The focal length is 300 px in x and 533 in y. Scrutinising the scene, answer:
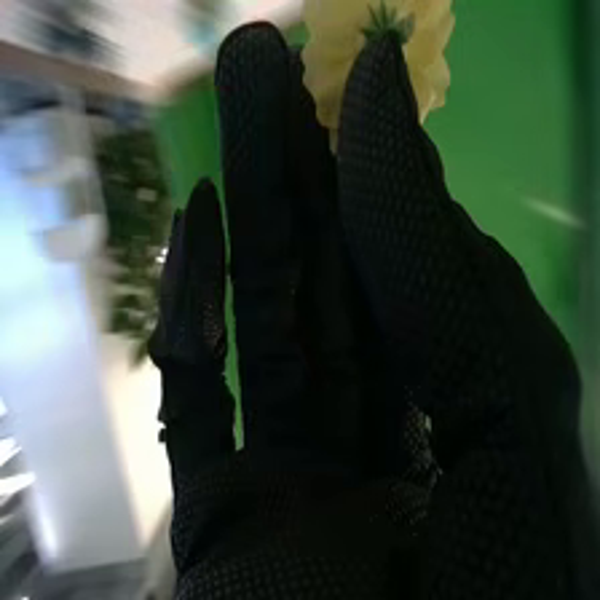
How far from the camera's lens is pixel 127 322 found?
226.6 cm

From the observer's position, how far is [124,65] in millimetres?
267

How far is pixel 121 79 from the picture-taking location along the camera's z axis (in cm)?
28.3

